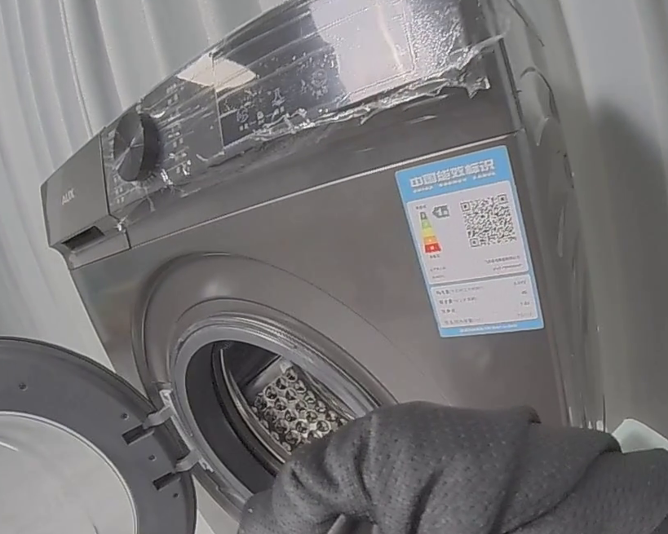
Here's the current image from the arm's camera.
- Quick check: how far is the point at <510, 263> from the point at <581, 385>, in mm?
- approx. 108 mm
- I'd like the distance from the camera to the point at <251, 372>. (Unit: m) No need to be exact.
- approx. 0.63 m
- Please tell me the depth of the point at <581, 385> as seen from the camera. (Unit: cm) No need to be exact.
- approx. 25 cm
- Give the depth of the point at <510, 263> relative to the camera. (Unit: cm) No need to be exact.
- approx. 23 cm
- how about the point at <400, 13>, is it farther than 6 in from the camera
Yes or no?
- yes
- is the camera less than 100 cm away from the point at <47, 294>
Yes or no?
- no
